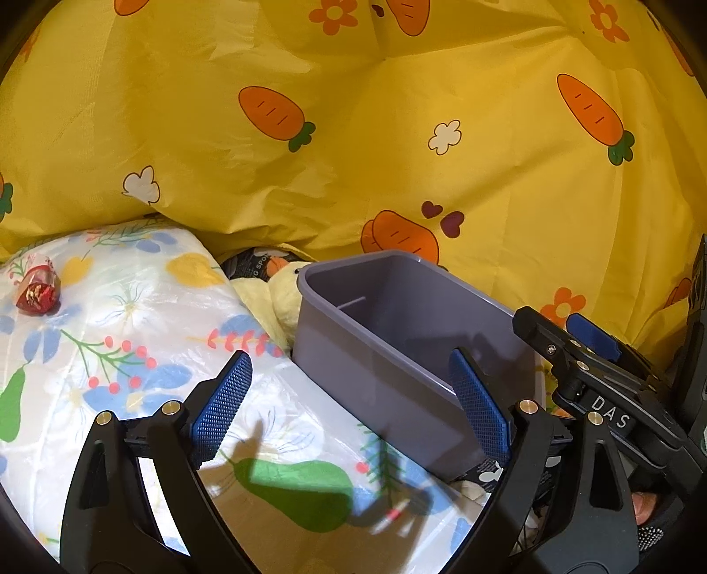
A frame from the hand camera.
**Question:** Looking at this photo, what's the depth of pixel (427, 427)? Roughly is fine.
**Answer:** About 17 cm.

**Question:** Am I right that pixel (473, 402) is closer to the camera than pixel (433, 221), or not? Return a boolean.
**Answer:** True

**Question:** Give me the direct distance from pixel (433, 221) to pixel (427, 427). Roughly is fine.
**Answer:** About 36 cm.

